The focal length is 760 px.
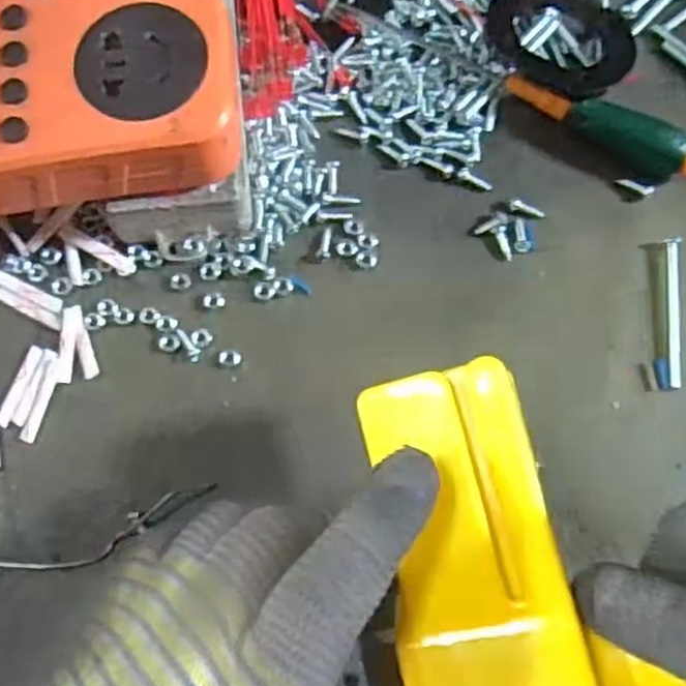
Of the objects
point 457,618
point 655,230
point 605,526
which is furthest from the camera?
point 655,230

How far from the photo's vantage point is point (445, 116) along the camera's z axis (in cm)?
30.5

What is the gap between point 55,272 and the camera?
0.276 meters

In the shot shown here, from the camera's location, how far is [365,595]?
0.179 metres

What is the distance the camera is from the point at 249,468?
264 millimetres

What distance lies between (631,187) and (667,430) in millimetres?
93

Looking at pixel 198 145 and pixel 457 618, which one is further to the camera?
pixel 198 145

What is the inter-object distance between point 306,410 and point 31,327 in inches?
4.17

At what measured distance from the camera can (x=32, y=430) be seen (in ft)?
0.854

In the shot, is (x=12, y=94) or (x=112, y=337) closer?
(x=12, y=94)

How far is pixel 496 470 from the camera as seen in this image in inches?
8.09

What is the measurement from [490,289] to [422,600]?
0.433 ft

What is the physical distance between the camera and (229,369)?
273 mm

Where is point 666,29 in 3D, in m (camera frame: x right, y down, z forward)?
(0.128, -0.126, 0.325)

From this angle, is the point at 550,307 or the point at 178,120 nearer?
the point at 178,120

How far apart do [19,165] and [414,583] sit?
166mm

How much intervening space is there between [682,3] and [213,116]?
0.214m

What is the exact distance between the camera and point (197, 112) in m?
0.226

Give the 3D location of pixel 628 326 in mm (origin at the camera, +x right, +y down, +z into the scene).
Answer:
(102, -6, 291)

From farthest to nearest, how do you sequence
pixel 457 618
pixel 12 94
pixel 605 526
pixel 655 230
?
pixel 655 230 → pixel 605 526 → pixel 12 94 → pixel 457 618

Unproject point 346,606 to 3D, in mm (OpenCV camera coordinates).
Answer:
(0, 60, 175)

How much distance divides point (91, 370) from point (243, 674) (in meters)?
0.136

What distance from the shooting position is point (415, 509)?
18.8cm
